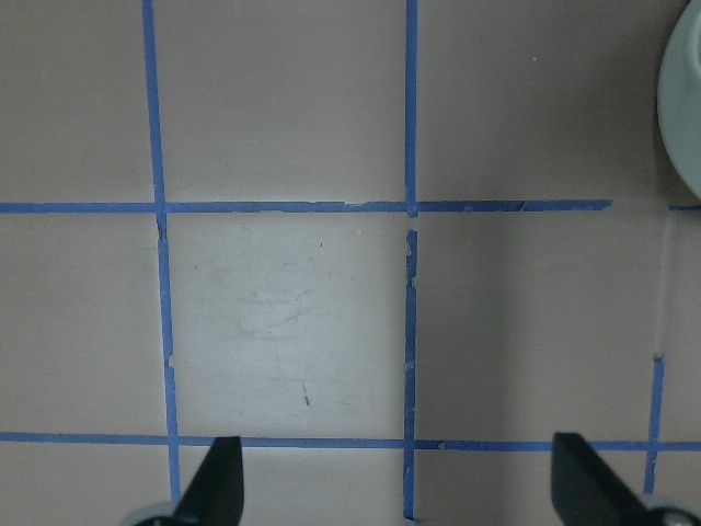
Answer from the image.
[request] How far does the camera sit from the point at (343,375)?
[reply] 499mm
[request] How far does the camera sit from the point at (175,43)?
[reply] 458mm
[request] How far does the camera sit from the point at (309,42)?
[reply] 454mm
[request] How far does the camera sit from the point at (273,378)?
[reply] 501mm
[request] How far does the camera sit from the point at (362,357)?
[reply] 495mm
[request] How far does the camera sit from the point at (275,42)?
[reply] 455mm
